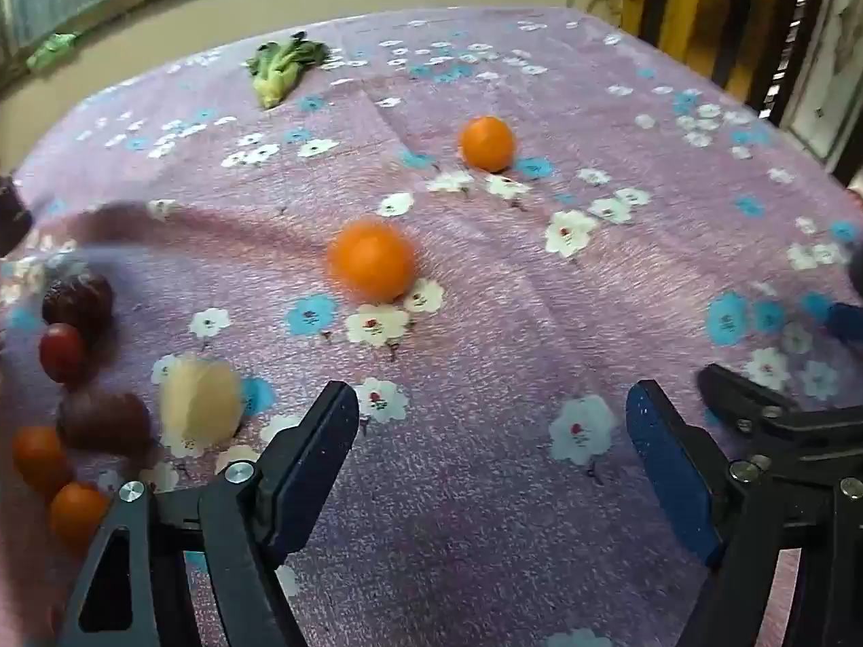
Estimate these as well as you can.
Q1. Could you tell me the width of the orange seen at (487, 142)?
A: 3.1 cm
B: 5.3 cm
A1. A: 3.1 cm

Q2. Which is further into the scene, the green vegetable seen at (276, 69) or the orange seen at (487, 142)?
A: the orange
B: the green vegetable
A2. B: the green vegetable

